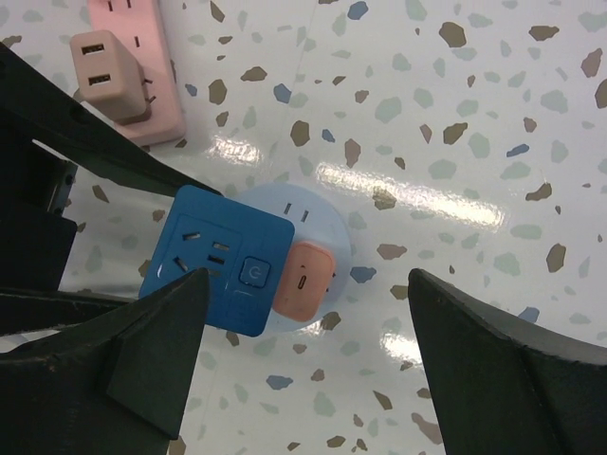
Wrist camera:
In a nearest-first ordering of the pink power strip and the blue cube socket by distance from the camera, would placing the blue cube socket second be wrong or correct? -> wrong
If a lamp at the camera lit two equally pale objects, which would get more light, the pink power strip or the blue cube socket? -> the blue cube socket
Scrolling through this picture from its upper end, which of the pink power strip or the blue cube socket do you come across first? -> the pink power strip
Using top-left origin pixel coordinates, which of the pink power strip or the blue cube socket has the minimum vertical coordinate? -> the pink power strip
Which side should I shove the pink power strip from, left or right, so it slides out of the frame across the closer side edge? -> right
